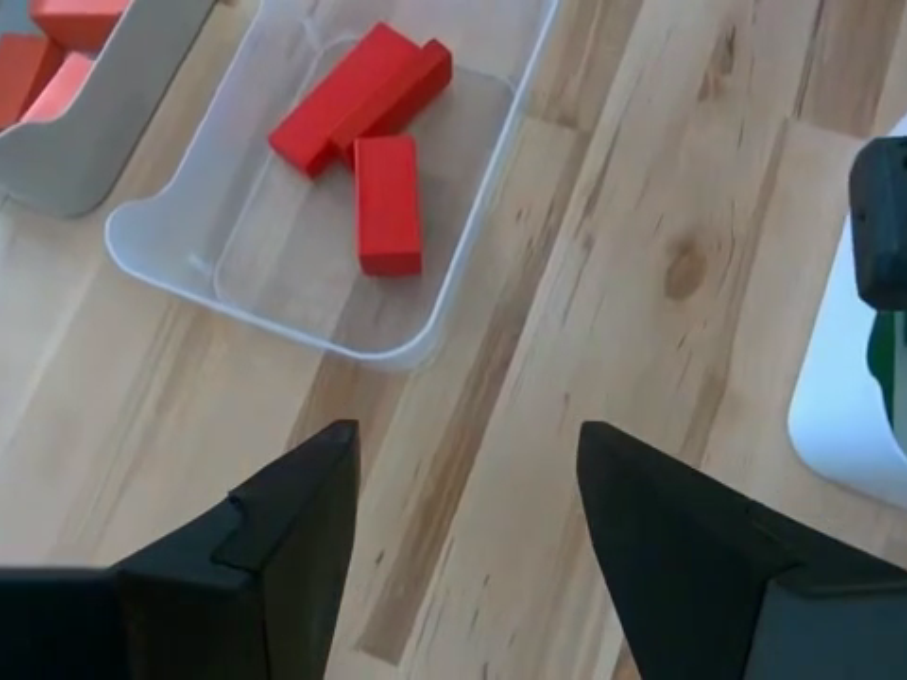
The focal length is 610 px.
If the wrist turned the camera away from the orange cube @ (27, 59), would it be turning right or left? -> Right
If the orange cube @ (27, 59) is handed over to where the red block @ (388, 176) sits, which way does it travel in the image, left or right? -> Right
